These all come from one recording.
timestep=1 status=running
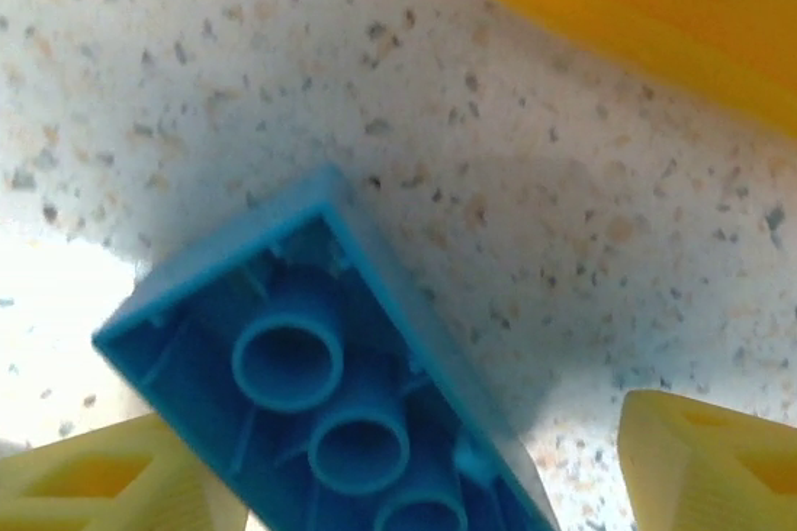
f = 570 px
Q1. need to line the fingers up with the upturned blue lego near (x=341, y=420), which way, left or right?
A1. Relative to the gripper, the upturned blue lego near (x=341, y=420) is on the left.

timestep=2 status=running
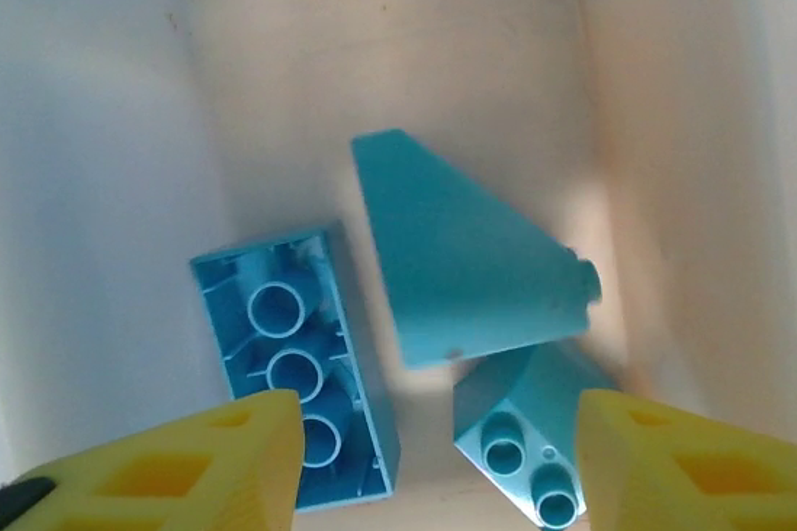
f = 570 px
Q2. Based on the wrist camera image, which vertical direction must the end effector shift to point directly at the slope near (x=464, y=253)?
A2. In my own camera frame, to point at the slope near (x=464, y=253) I have to go up.

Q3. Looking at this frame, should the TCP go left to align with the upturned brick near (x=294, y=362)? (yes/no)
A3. Yes

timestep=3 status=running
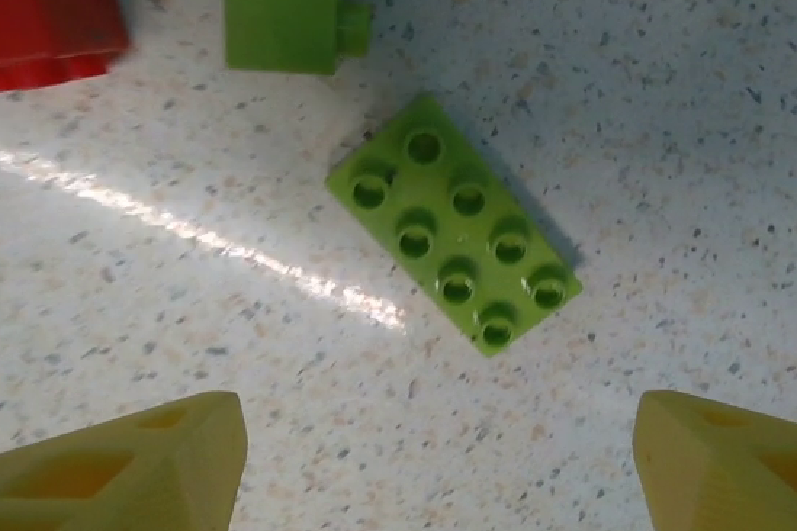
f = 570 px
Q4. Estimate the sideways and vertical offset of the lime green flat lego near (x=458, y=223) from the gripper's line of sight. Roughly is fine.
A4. Centering the claw on the lime green flat lego near (x=458, y=223) means moving it 5 mm to the right and 9 mm up.

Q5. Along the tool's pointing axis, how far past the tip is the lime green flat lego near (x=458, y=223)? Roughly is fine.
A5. The remaining forward travel before the fingers are even with the lime green flat lego near (x=458, y=223) is 51 mm.

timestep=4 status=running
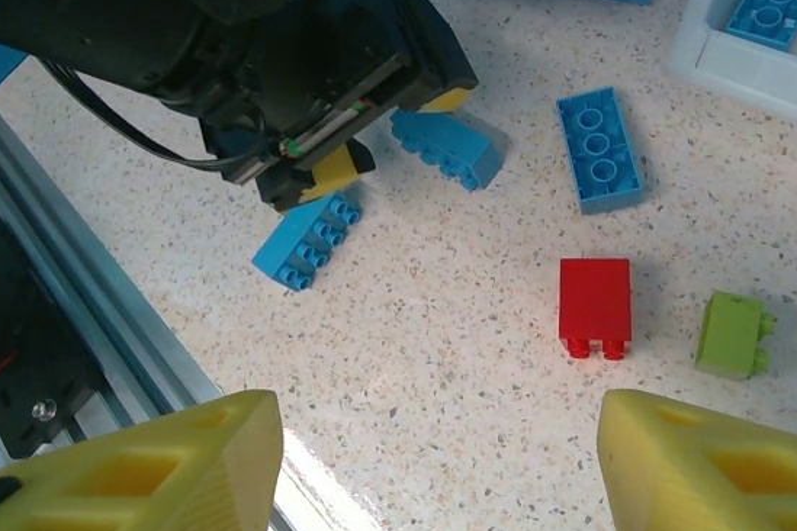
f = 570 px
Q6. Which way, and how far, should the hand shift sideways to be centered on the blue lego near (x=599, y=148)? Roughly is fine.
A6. Seen from the wrist camera, the blue lego near (x=599, y=148) is offset from the fingertips by 90 mm to the right.

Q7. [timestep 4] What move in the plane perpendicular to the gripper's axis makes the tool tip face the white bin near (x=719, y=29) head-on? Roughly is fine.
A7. Depth aside, aligning with the white bin near (x=719, y=29) needs a move of 152 mm to the right and 24 mm up.

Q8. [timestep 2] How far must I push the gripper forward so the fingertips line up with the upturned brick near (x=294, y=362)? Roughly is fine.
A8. Measured along the approach axis, the fingertips are short of the upturned brick near (x=294, y=362) by 33 mm.

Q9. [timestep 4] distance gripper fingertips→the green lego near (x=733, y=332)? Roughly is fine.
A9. From the fingertips, the distance to the green lego near (x=733, y=332) comes to 192 mm.

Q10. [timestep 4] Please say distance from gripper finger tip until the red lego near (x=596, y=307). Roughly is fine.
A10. The gap between the jaw tips and the red lego near (x=596, y=307) is about 182 mm.

